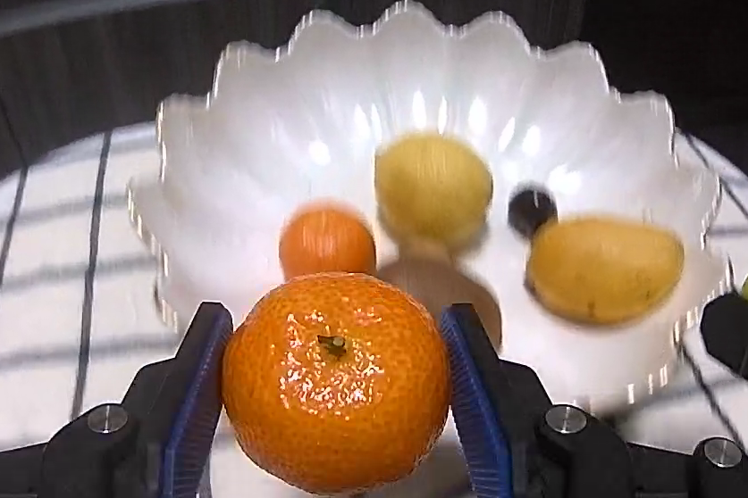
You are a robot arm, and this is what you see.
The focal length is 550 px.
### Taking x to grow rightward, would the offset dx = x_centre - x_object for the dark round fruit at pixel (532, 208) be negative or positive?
negative

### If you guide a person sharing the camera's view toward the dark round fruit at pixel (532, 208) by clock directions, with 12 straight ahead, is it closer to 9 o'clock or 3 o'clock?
3 o'clock

